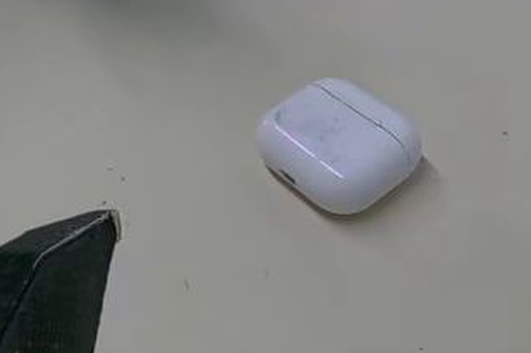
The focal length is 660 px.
Input: camera to the case @ (340,144) distance pls
Reply in plain English.
Output: The case @ (340,144) sits about 20.8 centimeters away.
Input: Width of the case @ (340,144) please. Reply in plain English.
Output: Close to 4.9 centimeters.
